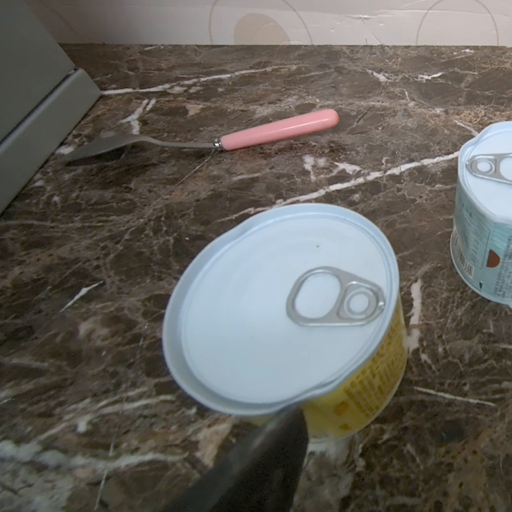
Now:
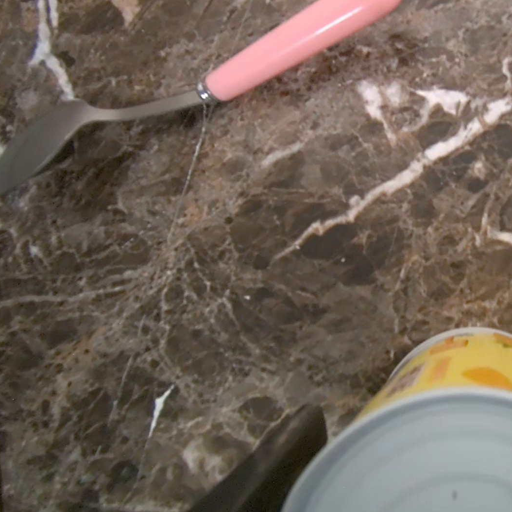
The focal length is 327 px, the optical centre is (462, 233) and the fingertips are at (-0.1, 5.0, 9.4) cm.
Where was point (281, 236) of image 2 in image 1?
[226, 211]
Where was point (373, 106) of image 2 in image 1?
[308, 164]
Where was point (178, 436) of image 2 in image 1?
[84, 313]
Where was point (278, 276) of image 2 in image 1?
[213, 230]
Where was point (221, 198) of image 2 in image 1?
[198, 190]
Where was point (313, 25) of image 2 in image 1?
[285, 125]
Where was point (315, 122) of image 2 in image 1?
[272, 166]
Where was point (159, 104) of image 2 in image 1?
[187, 144]
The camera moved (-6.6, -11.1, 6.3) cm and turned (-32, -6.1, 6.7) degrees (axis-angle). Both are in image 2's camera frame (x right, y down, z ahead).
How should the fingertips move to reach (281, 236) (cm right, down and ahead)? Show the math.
Match in image 1: (226, 211)
Lens distortion: small
Corrected for the turn = (226, 211) rotated by (32, 6.1, -6.7) degrees = (225, 41)
Shift in y = 41 − 236 = -195 px
Pixels from centre = 41 − 233 = -192 px
Depth = (focal length × move down − pixels from centre × move ahead) ÷ shift = (327 × (-11.1) − (-192) × 6.3) ÷ (-195) = (-3629.7 − (-1209.6)) ÷ (-195) = -2420.1 ÷ (-195) = 12.4 cm
Right of the camera = (x − centre x) × depth ÷ focal length = (281 − 462) × 12.4 ÷ 327 = -6.9 cm
Down from the camera = (y − centre y) × depth ÷ focal length = (236 − 233) × 12.4 ÷ 327 = 0.1 cm
Offset = (right, down, depth) − fingertips = (-6.9, 0.1, 12.4) − (-0.1, 5.0, 9.4) = (-6.8, -4.9, 3.0) cm
If I closed now, would that point be between the fingertips? no
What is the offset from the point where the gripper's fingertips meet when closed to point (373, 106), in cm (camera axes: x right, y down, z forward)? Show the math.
Match in image 1: (308, 164)
Lens distortion: small
Corrected for the turn = (308, 164) rotated by (32, 6.1, -6.7) degrees = (287, -44)
Shift in y = -44 − 106 = -150 px
Pixels from centre = -44 − 233 = -277 px
Depth = (focal length × move down − pixels from centre × move ahead) ÷ shift = (327 × (-11.1) − (-277) × 6.3) ÷ (-150) = (-3629.7 − (-1745.1)) ÷ (-150) = -1884.6 ÷ (-150) = 12.6 cm
Right of the camera ≈ -3.4 cm
Down from the camera ≈ -4.6 cm
Offset = (right, down, depth) − fingertips = (-3.4, -4.6, 12.6) − (-0.1, 5.0, 9.4) = (-3.3, -9.6, 3.2) cm
If I closed now, would that point be between the fingertips? no
